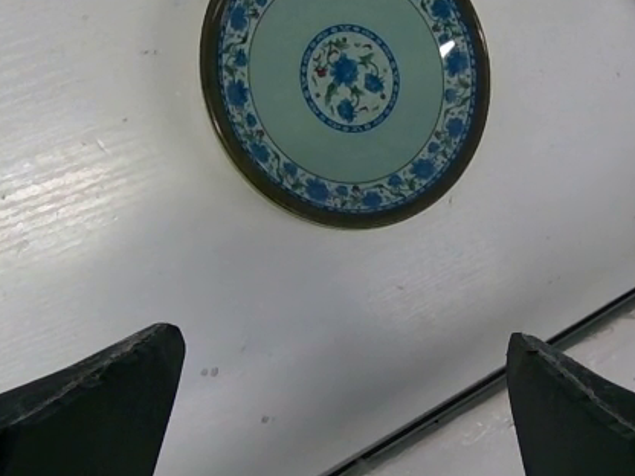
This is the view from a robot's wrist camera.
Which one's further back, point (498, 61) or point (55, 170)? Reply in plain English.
Between point (498, 61) and point (55, 170), the more distant from the lens is point (498, 61).
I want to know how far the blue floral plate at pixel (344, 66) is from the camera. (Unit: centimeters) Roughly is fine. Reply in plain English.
The distance between the lens and the blue floral plate at pixel (344, 66) is 31 cm.
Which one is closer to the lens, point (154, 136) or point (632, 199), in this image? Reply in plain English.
Between point (154, 136) and point (632, 199), the lens is nearest to point (154, 136).
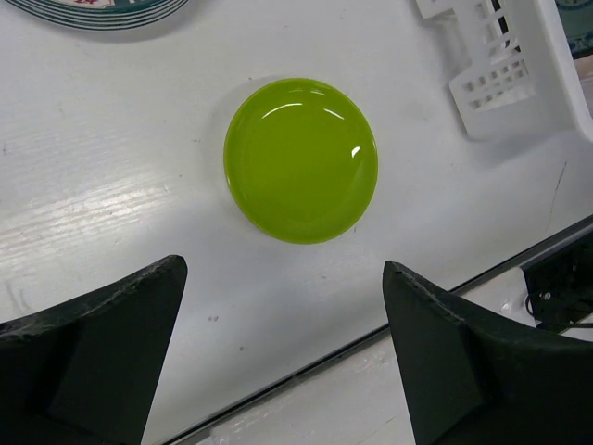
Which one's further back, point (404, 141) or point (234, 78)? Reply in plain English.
Between point (404, 141) and point (234, 78), the more distant from the lens is point (404, 141).
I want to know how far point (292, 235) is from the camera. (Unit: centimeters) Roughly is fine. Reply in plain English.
The distance between the lens and point (292, 235) is 34 cm.
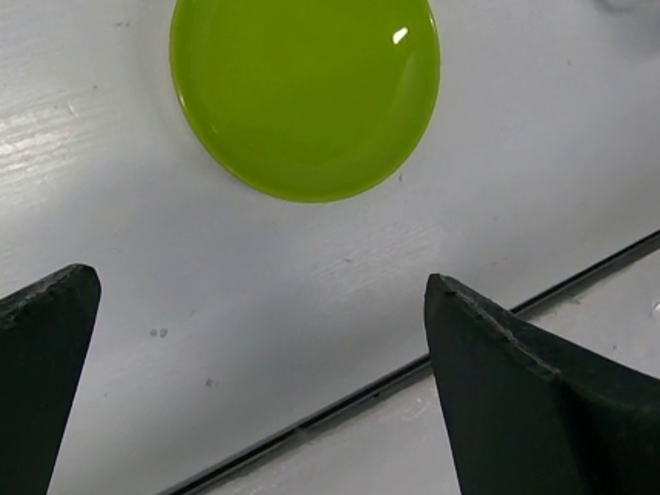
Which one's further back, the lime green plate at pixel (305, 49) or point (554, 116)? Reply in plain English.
Between the lime green plate at pixel (305, 49) and point (554, 116), the more distant from the lens is point (554, 116).
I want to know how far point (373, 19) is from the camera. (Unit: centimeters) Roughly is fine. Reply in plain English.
The distance between the lens and point (373, 19) is 33 cm.
